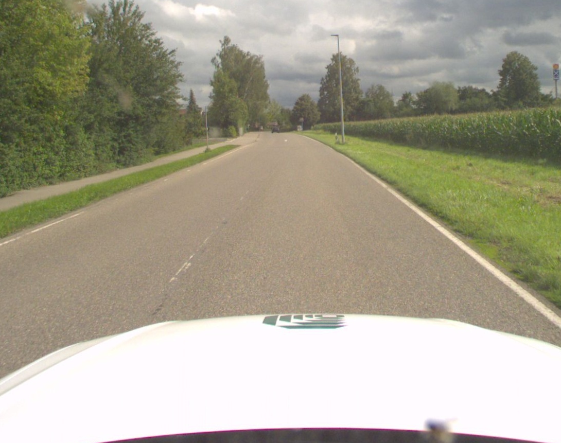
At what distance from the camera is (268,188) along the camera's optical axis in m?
12.1

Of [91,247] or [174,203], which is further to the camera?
[174,203]

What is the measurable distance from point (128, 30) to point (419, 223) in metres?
24.8

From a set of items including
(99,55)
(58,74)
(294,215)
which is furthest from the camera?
(99,55)

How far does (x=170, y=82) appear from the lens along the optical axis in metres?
28.1

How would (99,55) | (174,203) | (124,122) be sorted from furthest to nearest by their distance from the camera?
(124,122) → (99,55) → (174,203)

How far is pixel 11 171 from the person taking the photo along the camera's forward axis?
1699 cm

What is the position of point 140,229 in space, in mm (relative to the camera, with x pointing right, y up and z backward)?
(-2095, -85, -7760)

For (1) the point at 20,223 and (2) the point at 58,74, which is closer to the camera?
(1) the point at 20,223

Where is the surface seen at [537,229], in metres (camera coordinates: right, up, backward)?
(3.40, -0.09, -6.62)

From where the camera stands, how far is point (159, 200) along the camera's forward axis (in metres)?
11.0

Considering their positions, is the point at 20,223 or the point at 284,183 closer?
the point at 20,223

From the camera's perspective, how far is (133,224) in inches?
325

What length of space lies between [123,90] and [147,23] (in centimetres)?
612

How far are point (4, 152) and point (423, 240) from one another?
1476cm

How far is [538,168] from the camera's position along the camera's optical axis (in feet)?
44.8

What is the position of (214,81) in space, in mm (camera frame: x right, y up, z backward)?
(-9503, 19986, -69875)

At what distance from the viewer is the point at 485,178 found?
1224 centimetres

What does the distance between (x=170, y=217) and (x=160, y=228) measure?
89 cm

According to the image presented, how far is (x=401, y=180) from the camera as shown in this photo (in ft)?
40.7

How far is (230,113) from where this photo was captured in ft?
227

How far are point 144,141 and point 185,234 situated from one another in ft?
83.0

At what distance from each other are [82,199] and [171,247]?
5499mm
